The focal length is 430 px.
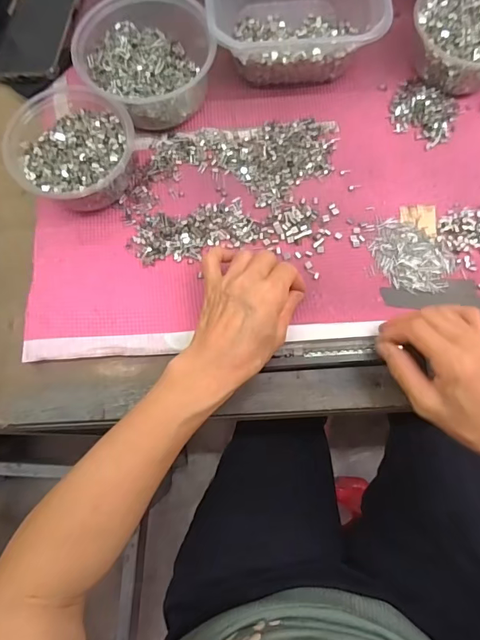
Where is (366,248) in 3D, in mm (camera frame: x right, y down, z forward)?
(124, -70, 419)

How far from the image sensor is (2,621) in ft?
0.922

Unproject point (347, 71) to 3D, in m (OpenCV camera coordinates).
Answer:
(0.119, -0.273, 0.475)

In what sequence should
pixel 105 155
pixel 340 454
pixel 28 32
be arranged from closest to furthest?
pixel 105 155
pixel 28 32
pixel 340 454

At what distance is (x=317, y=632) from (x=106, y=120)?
1.668 feet

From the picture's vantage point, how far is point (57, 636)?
286 millimetres

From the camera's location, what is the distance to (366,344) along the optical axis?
14.94 inches

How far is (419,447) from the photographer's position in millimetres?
505

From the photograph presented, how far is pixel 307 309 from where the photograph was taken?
40.7cm

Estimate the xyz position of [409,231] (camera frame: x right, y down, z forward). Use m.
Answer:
(0.167, -0.087, 0.421)

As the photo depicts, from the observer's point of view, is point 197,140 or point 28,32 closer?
point 197,140

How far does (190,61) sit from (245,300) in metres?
0.307

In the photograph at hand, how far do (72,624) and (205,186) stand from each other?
38.5cm

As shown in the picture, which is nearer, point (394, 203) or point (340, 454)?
point (394, 203)

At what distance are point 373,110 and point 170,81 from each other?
21.7cm

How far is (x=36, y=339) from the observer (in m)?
0.406

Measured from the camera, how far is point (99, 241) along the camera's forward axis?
1.431 feet

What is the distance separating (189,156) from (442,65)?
0.268m

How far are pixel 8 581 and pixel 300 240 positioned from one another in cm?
35.8

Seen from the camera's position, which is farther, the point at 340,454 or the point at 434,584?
the point at 340,454

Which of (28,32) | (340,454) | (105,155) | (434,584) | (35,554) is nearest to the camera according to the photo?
(35,554)

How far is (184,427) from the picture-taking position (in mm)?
326

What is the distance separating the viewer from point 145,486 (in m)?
0.321
